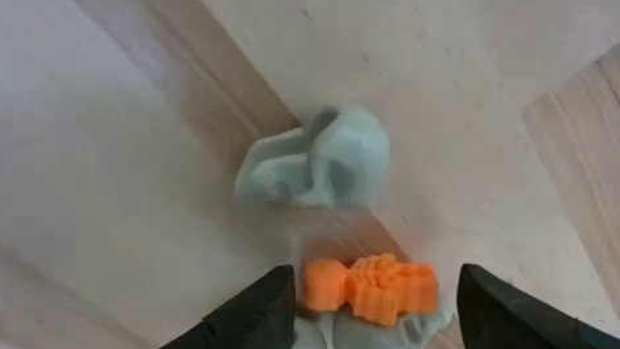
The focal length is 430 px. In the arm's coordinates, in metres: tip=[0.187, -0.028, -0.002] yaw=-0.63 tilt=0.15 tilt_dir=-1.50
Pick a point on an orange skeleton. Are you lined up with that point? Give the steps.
Orange skeleton: at (387, 288)
Going straight down, the gripper lands at: (385, 291)
Gap right in the picture ~ 0.000 m
Gap up in the picture ~ 0.001 m
Picture right, in the arm's axes = (cos(yaw), sin(yaw)) = (cos(-0.63), sin(-0.63)) = (0.808, -0.589)
Picture up, in the arm's axes = (-sin(yaw), cos(yaw)) = (0.589, 0.808)
Move = gap right * picture right + gap up * picture up = 0.000 * (0.808, -0.589) + 0.001 * (0.589, 0.808) = (0.001, 0.001) m
Target = tip + move = (0.187, -0.028) + (0.001, 0.001) = (0.188, -0.027) m
Distance to move = sqrt(0.001**2 + 0.001**2) = 0.001 m
Lined up (within 0.02 m)? 0.001 < 0.02, so yes
